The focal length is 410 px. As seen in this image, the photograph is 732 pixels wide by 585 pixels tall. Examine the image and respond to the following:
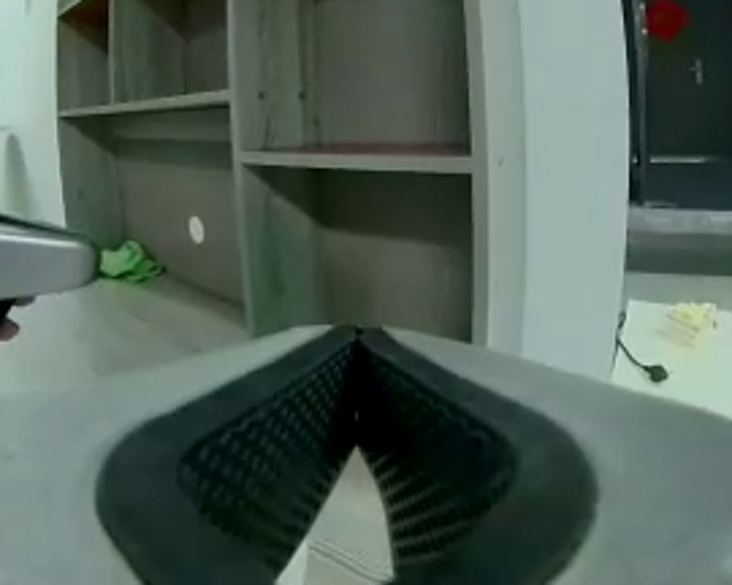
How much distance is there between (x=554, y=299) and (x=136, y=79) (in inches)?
25.52

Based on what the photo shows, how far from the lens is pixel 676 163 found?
339.3cm

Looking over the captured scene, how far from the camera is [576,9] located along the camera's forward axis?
27.5 centimetres

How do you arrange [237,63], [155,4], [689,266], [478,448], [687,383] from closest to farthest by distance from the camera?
[478,448] → [237,63] → [155,4] → [687,383] → [689,266]

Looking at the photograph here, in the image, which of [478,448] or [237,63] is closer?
[478,448]

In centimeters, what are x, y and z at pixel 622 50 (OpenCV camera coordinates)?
(22.6, -18.8, 27.3)

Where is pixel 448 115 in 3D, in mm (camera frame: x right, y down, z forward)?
(86, -174, 381)

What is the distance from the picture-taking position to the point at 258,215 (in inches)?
16.82

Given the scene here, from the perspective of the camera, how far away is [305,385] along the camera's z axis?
3.78 inches

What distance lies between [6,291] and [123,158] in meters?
0.788

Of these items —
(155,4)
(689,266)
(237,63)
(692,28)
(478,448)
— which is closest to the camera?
(478,448)

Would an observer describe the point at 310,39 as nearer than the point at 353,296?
Yes

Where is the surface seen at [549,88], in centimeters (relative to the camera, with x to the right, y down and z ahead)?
(17.0, -17.4, 31.9)

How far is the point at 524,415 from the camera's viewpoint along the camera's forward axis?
79 mm

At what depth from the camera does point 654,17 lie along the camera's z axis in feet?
9.551

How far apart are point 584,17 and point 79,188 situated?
950 mm

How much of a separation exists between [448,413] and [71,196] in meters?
0.947

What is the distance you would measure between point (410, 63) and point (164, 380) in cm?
39.7

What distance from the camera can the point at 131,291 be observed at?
28.77 inches

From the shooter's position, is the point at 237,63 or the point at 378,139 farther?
the point at 378,139

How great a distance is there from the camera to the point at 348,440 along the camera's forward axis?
0.122 metres

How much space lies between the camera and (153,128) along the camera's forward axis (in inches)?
26.85
